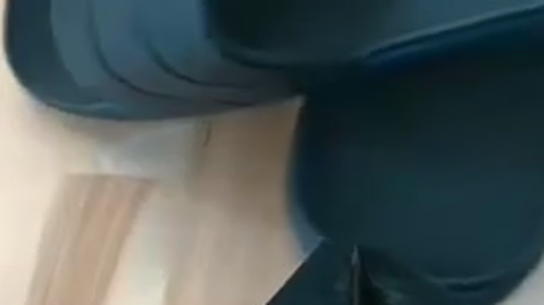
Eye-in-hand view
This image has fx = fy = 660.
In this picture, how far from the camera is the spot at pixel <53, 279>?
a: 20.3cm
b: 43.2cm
a: 20.3cm
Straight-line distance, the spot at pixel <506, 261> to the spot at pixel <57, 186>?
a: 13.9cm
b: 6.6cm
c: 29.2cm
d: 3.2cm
a: 13.9cm
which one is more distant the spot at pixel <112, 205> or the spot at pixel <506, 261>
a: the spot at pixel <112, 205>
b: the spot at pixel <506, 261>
a: the spot at pixel <112, 205>
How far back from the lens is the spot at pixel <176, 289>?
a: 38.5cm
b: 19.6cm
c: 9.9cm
b: 19.6cm
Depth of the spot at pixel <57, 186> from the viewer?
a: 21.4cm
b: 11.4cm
a: 21.4cm
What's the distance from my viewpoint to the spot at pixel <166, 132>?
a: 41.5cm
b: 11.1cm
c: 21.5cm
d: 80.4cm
c: 21.5cm
